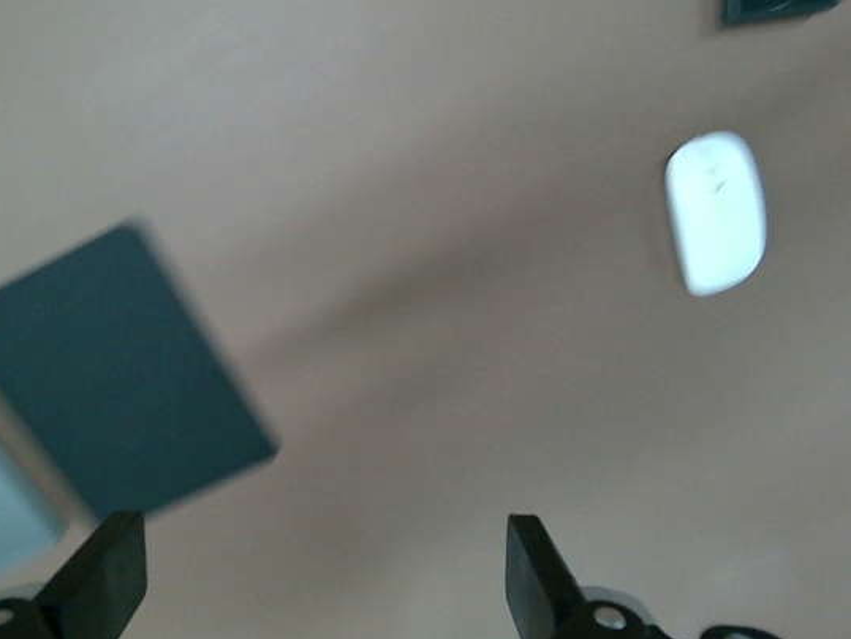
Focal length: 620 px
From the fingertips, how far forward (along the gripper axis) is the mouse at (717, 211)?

27.7 centimetres

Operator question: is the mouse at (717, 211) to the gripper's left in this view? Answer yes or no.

No

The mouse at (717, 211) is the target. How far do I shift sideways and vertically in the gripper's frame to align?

Right 25.9 centimetres, then up 9.9 centimetres

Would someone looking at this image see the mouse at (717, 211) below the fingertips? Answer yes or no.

No

